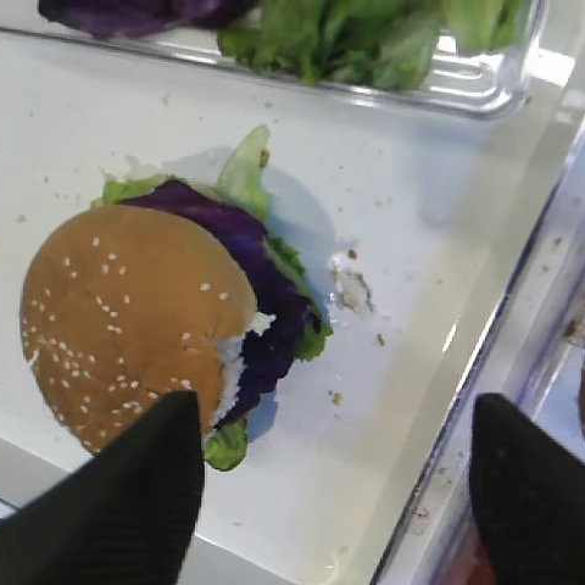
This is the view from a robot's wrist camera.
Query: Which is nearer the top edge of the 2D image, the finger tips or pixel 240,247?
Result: pixel 240,247
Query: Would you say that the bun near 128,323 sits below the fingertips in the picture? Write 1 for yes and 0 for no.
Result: 0
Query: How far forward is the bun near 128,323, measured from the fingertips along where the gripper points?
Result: approx. 0.065m
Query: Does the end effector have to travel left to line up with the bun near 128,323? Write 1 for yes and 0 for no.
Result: 1
